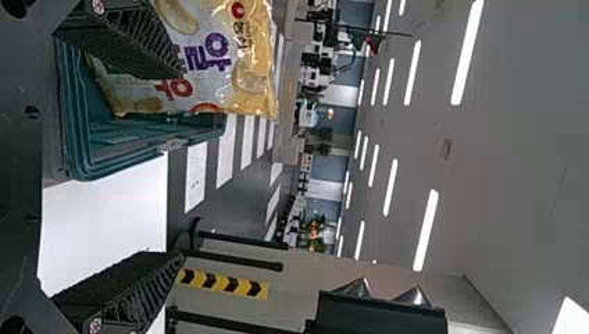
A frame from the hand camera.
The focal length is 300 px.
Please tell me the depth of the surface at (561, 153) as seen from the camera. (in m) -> 2.059 m
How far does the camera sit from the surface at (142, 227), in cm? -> 56.8 cm
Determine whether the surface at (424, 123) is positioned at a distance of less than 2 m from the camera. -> nope
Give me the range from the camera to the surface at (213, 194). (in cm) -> 320.6 cm
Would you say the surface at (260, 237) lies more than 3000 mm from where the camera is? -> yep
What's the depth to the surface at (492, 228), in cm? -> 270.7 cm
